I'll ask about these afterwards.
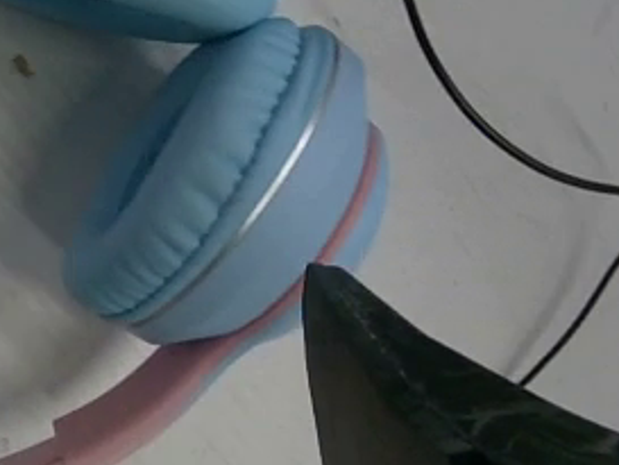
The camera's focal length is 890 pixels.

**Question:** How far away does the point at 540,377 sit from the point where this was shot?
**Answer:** 337 mm

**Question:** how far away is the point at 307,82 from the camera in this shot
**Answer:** 194 mm

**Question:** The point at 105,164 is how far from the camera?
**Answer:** 249 mm

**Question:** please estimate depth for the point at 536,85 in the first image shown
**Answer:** 327 mm

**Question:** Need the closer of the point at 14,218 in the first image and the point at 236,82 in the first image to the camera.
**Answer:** The point at 236,82 in the first image

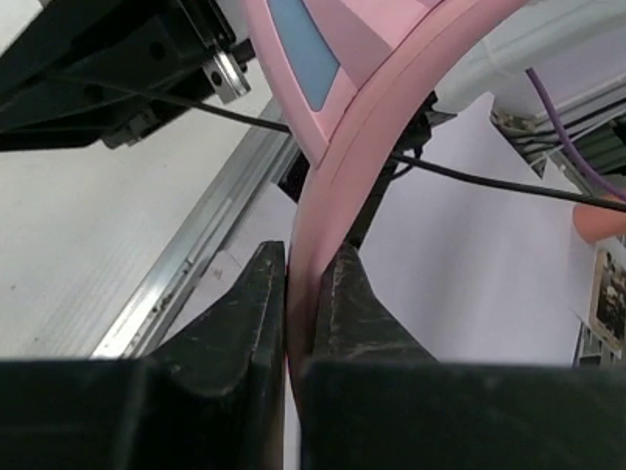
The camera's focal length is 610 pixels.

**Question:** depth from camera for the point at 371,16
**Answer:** 108 mm

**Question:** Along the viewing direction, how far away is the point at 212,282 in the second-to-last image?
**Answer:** 191 mm

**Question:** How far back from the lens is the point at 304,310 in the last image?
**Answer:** 120 mm

